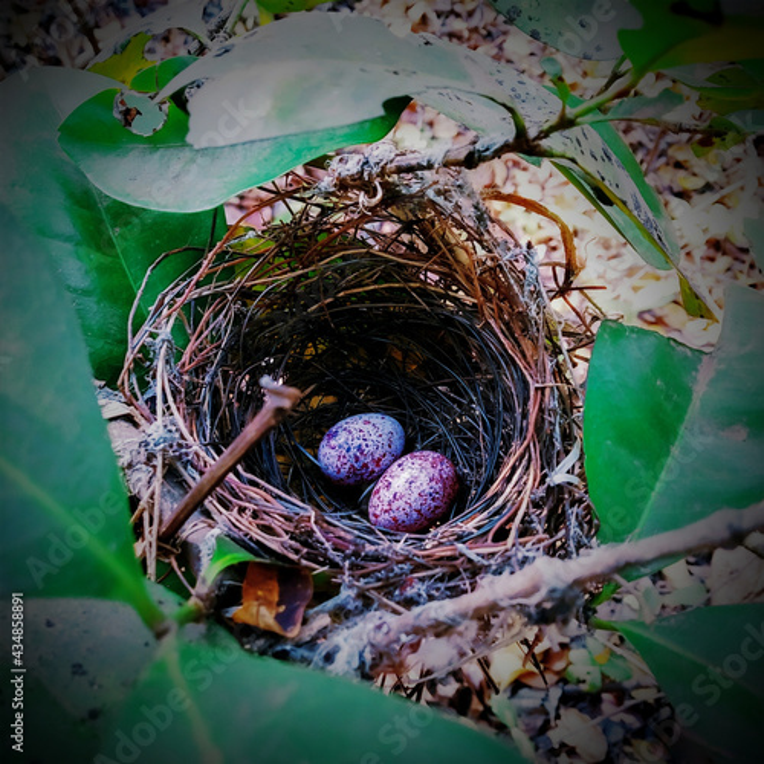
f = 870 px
1. For this image, determine the depth of the purple speckled egg at [361, 448]. A rough figure will do.
21 cm
2. Planning a pinch grasp: is the purple speckled egg at [361, 448] narrower than the 3 cm finger gap?
yes
